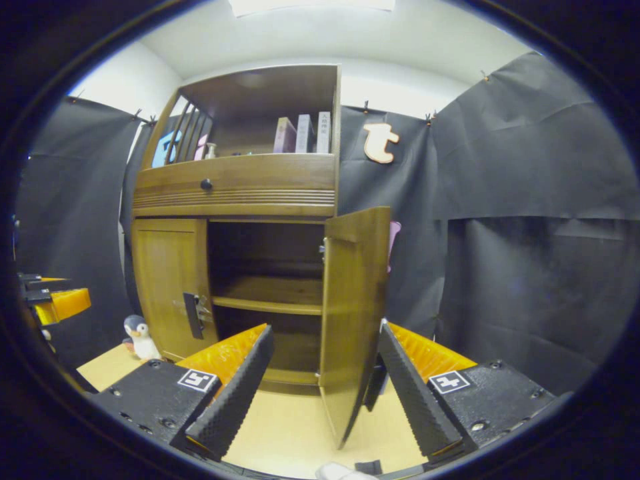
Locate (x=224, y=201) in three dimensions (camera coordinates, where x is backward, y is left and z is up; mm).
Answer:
(-421, 207, 96)

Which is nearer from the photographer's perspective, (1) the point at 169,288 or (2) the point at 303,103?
(1) the point at 169,288

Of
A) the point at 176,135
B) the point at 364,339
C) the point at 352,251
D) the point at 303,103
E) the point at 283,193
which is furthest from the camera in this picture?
the point at 303,103

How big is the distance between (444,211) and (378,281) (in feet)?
3.035

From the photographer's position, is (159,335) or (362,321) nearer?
(362,321)

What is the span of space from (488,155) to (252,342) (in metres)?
0.936

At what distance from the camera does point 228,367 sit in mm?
85

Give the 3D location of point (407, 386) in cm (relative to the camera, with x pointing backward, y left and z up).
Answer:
(-7.5, -4.3, -8.3)

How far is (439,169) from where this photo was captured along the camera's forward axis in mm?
924

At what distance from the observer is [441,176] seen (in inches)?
35.61

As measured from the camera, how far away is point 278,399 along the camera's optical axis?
474 millimetres

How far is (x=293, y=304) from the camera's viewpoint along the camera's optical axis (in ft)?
1.550

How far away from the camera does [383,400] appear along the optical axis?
455 millimetres

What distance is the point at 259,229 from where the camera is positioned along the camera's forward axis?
0.772 meters

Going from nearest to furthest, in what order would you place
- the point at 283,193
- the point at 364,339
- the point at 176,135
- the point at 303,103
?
the point at 364,339
the point at 283,193
the point at 176,135
the point at 303,103

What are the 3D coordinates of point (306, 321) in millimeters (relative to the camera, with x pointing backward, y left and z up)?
(-793, 57, -370)

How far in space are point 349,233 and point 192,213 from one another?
37.7 centimetres

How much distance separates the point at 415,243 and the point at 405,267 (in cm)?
14.7

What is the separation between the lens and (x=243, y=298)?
484 mm

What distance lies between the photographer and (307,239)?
0.774 m

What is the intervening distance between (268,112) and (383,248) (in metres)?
0.922

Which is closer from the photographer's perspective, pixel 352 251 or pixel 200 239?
pixel 352 251

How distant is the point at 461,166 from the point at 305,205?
78.8cm
